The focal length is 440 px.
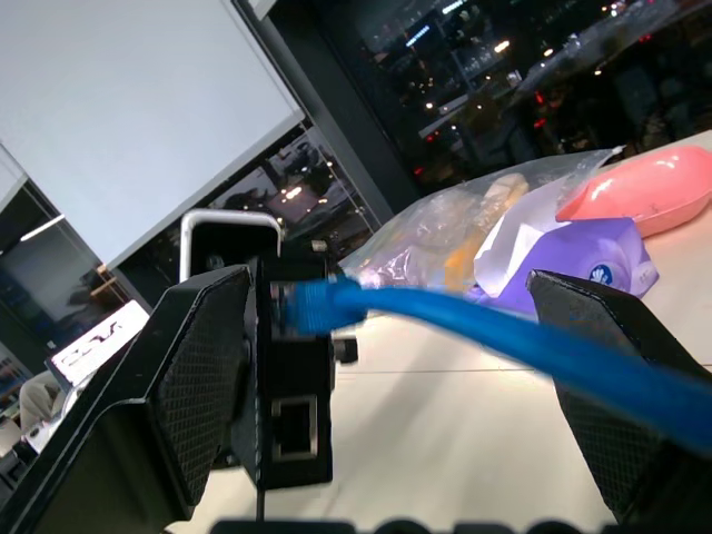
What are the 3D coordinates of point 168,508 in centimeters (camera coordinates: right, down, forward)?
(-2.9, 3.8, 6.8)

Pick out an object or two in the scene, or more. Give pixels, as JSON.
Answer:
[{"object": "blue Ethernet cable", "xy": [467, 324]}]

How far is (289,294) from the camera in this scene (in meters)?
0.116

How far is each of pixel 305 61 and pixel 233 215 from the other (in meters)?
0.761

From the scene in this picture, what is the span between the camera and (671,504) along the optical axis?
61 mm

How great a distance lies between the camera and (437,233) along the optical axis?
1.869 feet

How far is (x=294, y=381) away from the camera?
0.383ft

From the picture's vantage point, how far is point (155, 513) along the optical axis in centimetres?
6.6

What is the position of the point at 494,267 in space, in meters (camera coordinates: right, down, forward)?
(0.119, 0.001, 0.363)

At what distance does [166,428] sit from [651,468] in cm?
7.0

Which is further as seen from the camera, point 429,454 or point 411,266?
point 411,266

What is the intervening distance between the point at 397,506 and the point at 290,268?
10.11 inches

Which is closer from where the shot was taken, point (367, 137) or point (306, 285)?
point (306, 285)

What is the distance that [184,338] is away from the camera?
6.7 cm

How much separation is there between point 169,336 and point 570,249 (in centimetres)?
34.4

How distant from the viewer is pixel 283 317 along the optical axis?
0.379ft

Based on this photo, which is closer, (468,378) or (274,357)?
(274,357)

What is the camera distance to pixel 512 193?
546 millimetres
